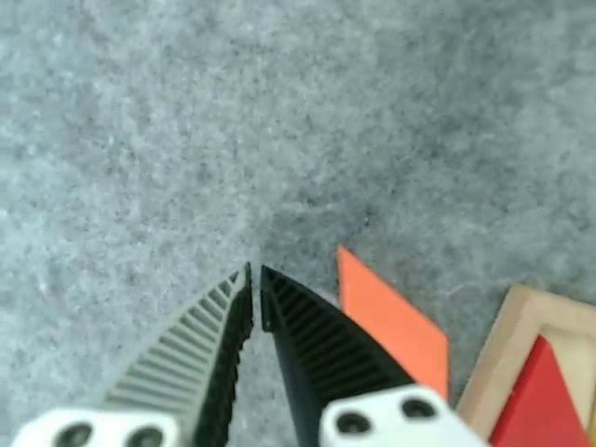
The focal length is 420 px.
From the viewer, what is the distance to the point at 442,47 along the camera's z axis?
0.12 m

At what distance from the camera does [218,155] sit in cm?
12.1

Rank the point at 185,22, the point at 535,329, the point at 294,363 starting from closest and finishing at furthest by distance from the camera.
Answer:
the point at 294,363 → the point at 185,22 → the point at 535,329

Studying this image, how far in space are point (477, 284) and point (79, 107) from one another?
0.13 metres

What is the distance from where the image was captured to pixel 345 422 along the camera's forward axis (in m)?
0.07

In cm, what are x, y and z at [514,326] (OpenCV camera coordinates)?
(6.9, 3.0, 13.2)

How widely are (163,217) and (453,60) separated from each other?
0.10m

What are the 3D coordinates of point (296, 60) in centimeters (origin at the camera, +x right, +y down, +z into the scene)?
(0.0, -4.7, 11.7)

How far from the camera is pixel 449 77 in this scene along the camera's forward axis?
0.394 ft

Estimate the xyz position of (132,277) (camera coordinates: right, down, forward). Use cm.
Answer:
(-5.0, 1.5, 12.9)

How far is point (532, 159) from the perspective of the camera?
127mm

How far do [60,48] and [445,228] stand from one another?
12.1 centimetres

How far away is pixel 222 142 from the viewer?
12.1 centimetres

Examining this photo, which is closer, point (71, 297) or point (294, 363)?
point (294, 363)

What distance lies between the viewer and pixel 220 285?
0.11 meters

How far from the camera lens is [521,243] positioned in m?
0.13

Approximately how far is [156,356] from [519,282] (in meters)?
0.11

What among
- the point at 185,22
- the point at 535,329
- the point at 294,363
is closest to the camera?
the point at 294,363

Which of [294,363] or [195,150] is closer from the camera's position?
[294,363]

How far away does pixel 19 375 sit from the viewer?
0.13m

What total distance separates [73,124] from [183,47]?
3.8 centimetres
